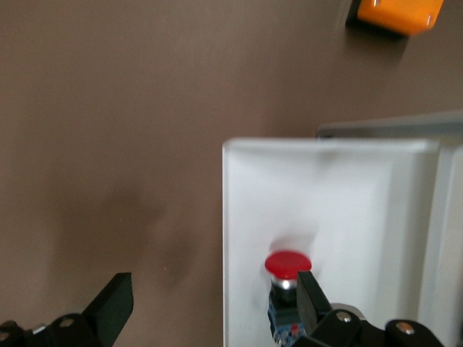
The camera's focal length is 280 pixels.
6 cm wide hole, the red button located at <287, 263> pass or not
Yes

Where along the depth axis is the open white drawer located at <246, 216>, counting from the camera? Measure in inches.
~9.2 in

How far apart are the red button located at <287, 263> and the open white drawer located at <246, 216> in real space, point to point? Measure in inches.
~2.0 in

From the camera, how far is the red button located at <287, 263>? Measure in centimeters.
~22.7 cm

